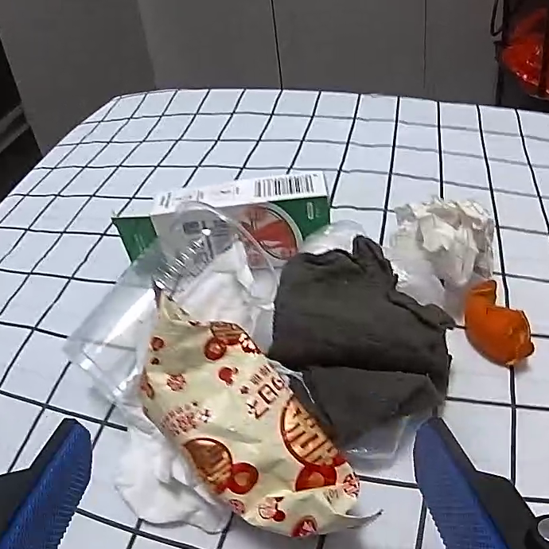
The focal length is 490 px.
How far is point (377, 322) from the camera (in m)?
0.20
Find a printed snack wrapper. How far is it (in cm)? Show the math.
Position in the image: (251, 428)
Opposite edges: (156, 316), (326, 533)
Size in the image = sqrt((326 - 156)**2 + (533 - 316)**2) = 276 px
Real size ~ 9.5 cm
Distance from the camera = focal length * real size / size in the image = 490 * 9.5 / 276 = 16.9 cm
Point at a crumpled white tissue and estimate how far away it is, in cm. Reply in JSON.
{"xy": [445, 241], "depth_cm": 22.6}
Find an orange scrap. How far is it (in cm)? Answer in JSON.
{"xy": [497, 325], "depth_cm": 21.9}
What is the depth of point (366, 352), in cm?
19.4
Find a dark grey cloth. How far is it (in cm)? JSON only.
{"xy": [354, 325], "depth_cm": 20.0}
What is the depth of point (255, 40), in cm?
108.0
